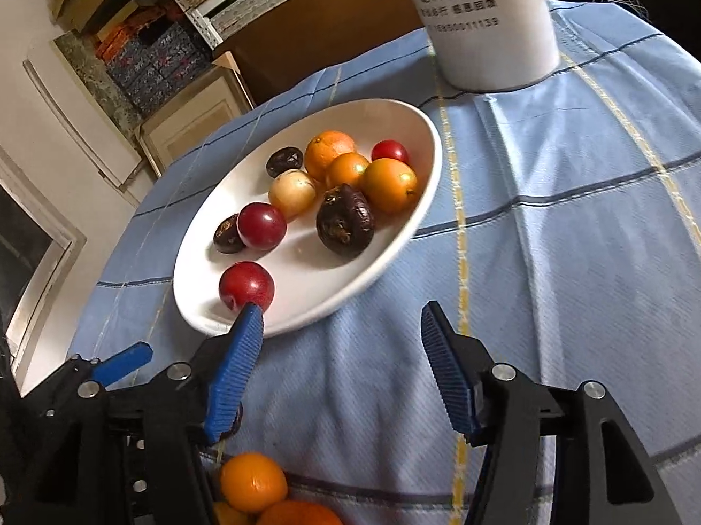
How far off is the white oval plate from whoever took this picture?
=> 0.228 m, roughly.
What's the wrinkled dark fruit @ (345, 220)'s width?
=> About 0.042 m.
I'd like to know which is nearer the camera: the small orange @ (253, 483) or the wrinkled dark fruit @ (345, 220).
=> The small orange is in front.
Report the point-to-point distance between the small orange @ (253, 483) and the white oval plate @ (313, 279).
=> I'd say 0.141 m.
